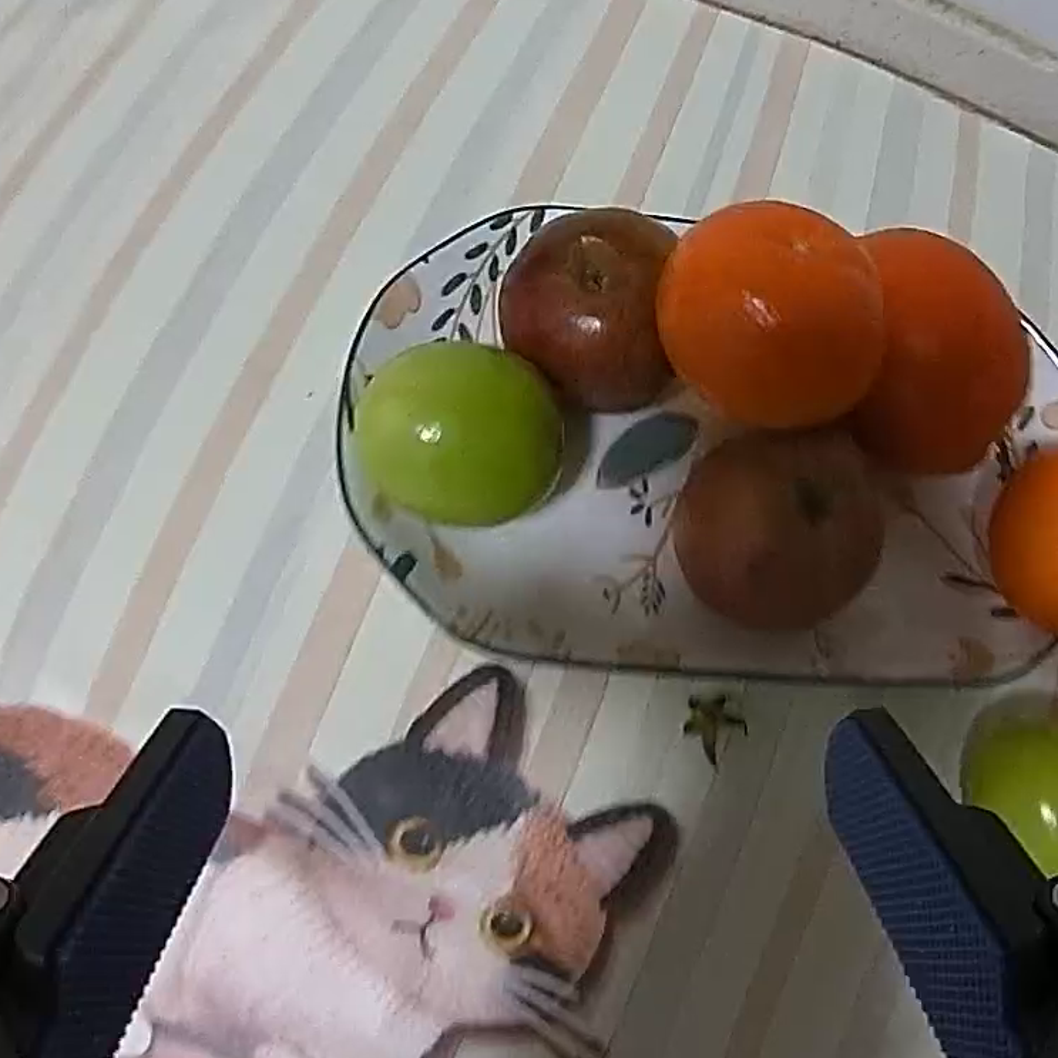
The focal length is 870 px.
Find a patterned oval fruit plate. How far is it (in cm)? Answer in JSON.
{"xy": [575, 581], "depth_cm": 26.9}
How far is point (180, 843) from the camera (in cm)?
9.4
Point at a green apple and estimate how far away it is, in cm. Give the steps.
Position in the image: (457, 420)
Endpoints: (356, 426), (561, 440)
Size in pixels = √((561 − 356)² + (440 − 426)²) = 205 px
Physical size ≈ 5.7 cm
Distance = focal length × physical size / size in pixels = 870 × 5.7 / 205 = 24.2 cm
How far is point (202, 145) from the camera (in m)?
0.33
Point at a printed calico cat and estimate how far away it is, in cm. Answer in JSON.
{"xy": [410, 903], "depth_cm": 24.5}
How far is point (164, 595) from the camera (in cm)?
27.1
